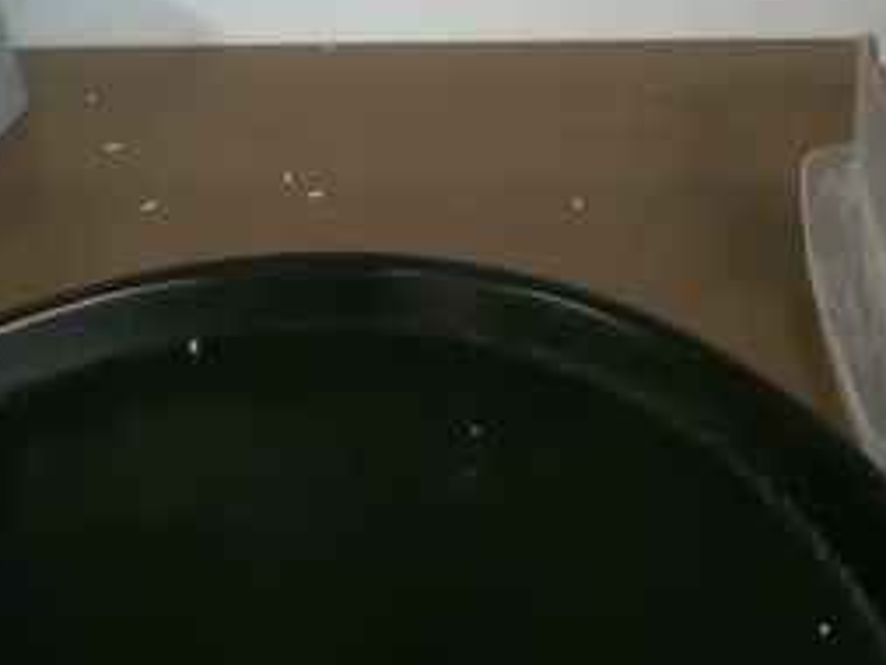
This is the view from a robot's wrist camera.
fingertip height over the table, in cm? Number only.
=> 17.3
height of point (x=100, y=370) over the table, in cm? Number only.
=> 0.0
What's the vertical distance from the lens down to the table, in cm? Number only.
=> 25.0
